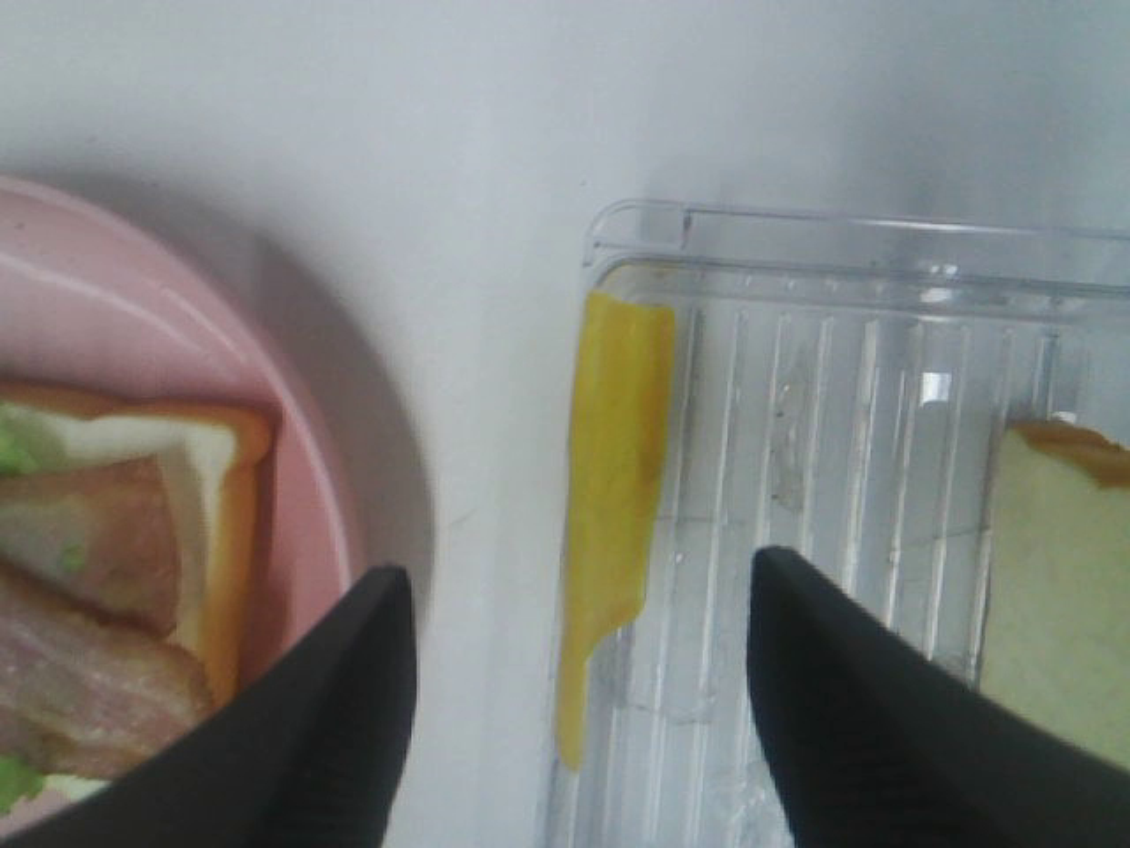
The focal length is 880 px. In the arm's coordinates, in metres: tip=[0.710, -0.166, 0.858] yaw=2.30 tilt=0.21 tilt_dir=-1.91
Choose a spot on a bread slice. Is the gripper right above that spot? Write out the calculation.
Bread slice: pixel (1056, 626)
Where the gripper would land: (592, 471)
Error right in the image ≈ 0.100 m
Error up in the image ≈ -0.030 m
Image right, in the arm's axes = (cos(yaw), sin(yaw)) = (cos(2.30), sin(2.30)) = (-0.666, 0.746)
Image up, in the arm's axes = (-sin(yaw), cos(yaw)) = (-0.746, -0.666)
Move = error right × image right + error up × image up = 0.100 × (-0.666, 0.746) + (-0.030) × (-0.746, -0.666) = (-0.044, 0.095) m
Target = tip + move = (0.710, -0.166) + (-0.044, 0.095) = (0.666, -0.071) m
Distance to move = √((-0.044)² + 0.095²) = 0.105 m
Lined up (within 0.02 m)? 0.105 ≥ 0.02, so no
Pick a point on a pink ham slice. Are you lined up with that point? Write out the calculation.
Pink ham slice: pixel (92, 530)
Where the gripper would land: (592, 471)
Error right in the image ≈ -0.117 m
Error up in the image ≈ -0.019 m
Image right, in the arm's axes = (cos(yaw), sin(yaw)) = (cos(2.30), sin(2.30)) = (-0.666, 0.746)
Image up, in the arm's axes = (-sin(yaw), cos(yaw)) = (-0.746, -0.666)
Move = error right × image right + error up × image up = -0.117 × (-0.666, 0.746) + (-0.019) × (-0.746, -0.666) = (0.092, -0.075) m
Target = tip + move = (0.710, -0.166) + (0.092, -0.075) = (0.802, -0.241) m
Distance to move = √(0.092² + (-0.075)²) = 0.119 m
Lined up (within 0.02 m)? 0.119 ≥ 0.02, so no
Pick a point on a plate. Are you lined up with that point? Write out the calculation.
Plate: pixel (103, 313)
Where the gripper would land: (592, 471)
Error right in the image ≈ -0.133 m
Error up in the image ≈ 0.029 m
Image right, in the arm's axes = (cos(yaw), sin(yaw)) = (cos(2.30), sin(2.30)) = (-0.666, 0.746)
Image up, in the arm's axes = (-sin(yaw), cos(yaw)) = (-0.746, -0.666)
Move = error right × image right + error up × image up = -0.133 × (-0.666, 0.746) + 0.029 × (-0.746, -0.666) = (0.067, -0.119) m
Target = tip + move = (0.710, -0.166) + (0.067, -0.119) = (0.777, -0.285) m
Distance to move = √(0.067² + (-0.119)²) = 0.137 m
Lined up (within 0.02 m)? 0.137 ≥ 0.02, so no
